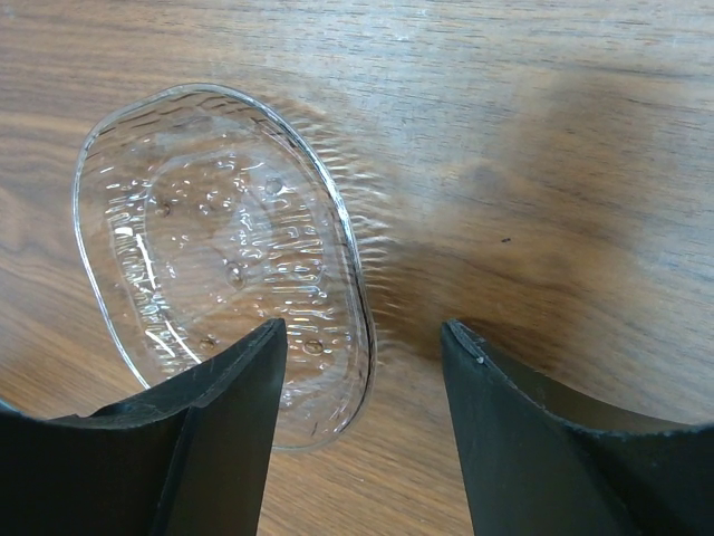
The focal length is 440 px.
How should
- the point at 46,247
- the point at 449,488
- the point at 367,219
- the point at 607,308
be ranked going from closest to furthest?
the point at 607,308, the point at 367,219, the point at 449,488, the point at 46,247

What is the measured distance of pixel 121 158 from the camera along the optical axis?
194mm

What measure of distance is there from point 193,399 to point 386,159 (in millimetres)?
95

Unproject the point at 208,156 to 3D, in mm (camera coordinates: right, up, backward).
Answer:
(-63, 47, -175)

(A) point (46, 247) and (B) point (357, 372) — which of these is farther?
(A) point (46, 247)

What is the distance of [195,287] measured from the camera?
20.3 cm

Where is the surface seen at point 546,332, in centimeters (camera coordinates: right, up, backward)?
(5.7, -1.8, -13.8)

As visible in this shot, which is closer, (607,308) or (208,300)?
(607,308)

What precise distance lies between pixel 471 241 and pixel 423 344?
0.141 feet

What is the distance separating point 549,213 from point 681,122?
37mm

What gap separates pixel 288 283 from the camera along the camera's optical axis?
0.178 m

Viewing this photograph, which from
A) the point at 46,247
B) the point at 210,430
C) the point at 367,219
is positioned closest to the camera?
the point at 210,430

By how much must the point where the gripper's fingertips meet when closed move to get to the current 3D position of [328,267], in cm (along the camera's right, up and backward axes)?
(-1.3, 2.1, -1.7)

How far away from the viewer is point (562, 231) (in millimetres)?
126

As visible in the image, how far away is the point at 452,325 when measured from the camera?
0.136 m

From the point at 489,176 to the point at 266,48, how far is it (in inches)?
3.45

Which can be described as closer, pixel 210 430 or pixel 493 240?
pixel 210 430

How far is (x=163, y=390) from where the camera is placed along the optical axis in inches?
3.39

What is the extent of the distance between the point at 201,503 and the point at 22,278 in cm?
27.6

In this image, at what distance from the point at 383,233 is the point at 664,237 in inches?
3.23

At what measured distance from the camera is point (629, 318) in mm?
126

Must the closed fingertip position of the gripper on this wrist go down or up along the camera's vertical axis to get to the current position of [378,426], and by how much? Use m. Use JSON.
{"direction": "down", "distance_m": 0.045}

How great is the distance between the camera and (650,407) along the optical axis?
0.429 feet

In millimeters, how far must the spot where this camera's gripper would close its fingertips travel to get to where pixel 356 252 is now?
28

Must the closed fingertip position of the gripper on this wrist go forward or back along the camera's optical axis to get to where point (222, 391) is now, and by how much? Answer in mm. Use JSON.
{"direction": "back", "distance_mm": 64}

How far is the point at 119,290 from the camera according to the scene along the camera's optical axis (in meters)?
0.225

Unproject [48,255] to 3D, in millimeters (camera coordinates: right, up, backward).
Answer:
(-184, 11, -251)
